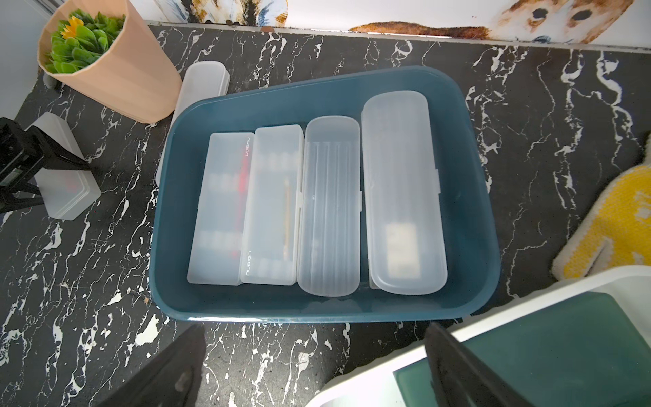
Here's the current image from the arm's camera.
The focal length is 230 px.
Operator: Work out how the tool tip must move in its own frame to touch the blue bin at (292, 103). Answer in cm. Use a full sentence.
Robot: The gripper-frame move from the fingertips to the blue bin is 3.2 cm to the left, 6.6 cm up and 25.6 cm forward.
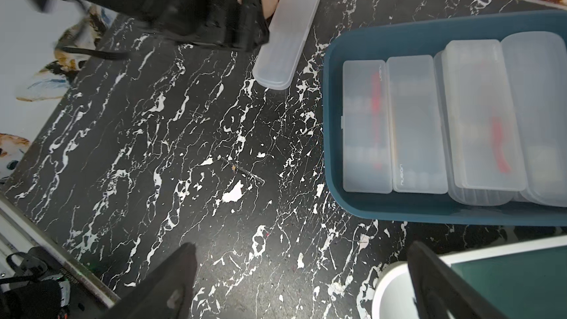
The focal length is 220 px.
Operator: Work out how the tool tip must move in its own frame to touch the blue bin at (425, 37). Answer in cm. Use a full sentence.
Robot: The gripper-frame move from the fingertips to the blue bin is 18.1 cm to the right, 5.2 cm up and 29.1 cm forward.
